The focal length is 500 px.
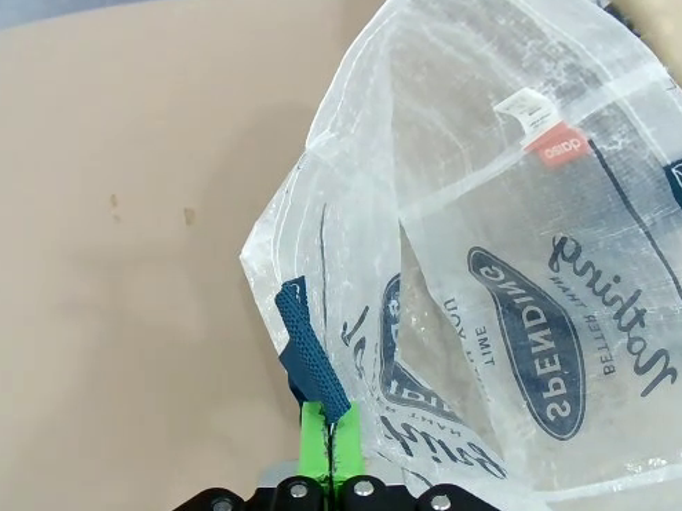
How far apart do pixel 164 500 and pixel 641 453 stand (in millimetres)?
339

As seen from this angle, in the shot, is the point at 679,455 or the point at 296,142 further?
the point at 296,142

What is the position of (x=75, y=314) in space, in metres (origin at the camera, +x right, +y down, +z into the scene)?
(-0.195, 0.041, 0.330)

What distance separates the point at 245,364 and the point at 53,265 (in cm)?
16.4

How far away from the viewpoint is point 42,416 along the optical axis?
1.034 feet

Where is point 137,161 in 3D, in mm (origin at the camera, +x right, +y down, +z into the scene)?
(-152, -72, 351)

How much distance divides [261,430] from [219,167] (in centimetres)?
19.8

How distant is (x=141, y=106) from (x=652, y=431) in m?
0.424

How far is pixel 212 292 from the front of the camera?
35.5cm

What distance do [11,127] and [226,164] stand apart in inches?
7.18

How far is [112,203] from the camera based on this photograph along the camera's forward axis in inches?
13.55

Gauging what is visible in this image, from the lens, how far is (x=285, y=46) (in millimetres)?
384

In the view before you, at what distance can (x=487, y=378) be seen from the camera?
1.137ft

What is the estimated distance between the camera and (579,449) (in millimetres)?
297

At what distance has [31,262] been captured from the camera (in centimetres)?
32.6

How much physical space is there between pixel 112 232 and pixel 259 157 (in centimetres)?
12.3

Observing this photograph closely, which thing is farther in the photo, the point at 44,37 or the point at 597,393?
the point at 44,37

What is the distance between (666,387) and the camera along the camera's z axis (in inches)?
9.35

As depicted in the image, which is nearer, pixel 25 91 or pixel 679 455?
pixel 679 455

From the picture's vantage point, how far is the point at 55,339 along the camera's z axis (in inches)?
12.79

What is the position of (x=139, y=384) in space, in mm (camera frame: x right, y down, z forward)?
(-147, 93, 336)
